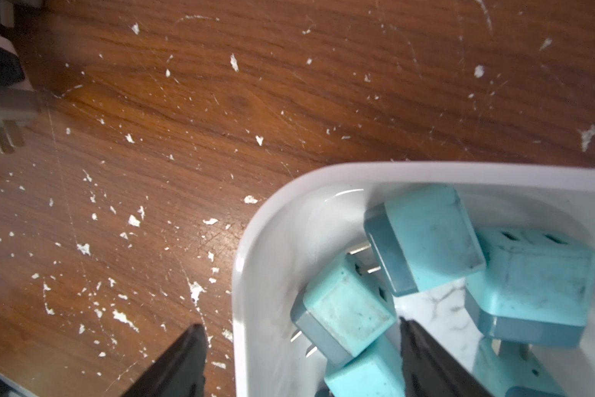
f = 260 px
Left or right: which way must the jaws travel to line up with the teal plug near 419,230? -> Right.
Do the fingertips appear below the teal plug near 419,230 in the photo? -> Yes.
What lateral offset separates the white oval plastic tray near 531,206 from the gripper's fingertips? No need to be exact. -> 0.12 m right to line up with the white oval plastic tray.
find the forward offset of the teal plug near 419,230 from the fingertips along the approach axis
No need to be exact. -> 0.04 m.
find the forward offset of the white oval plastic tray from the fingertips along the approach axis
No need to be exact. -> Something like 0.05 m.
